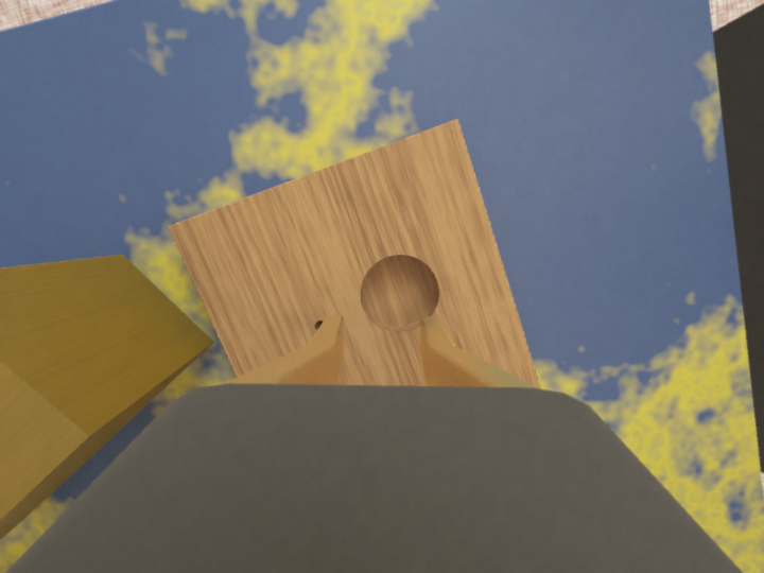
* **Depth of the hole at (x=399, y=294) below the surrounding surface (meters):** 0.012
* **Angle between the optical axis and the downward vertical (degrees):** 9
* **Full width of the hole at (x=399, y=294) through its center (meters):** 0.034
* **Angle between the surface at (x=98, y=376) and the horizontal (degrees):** 90
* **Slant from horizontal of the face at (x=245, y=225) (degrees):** 0
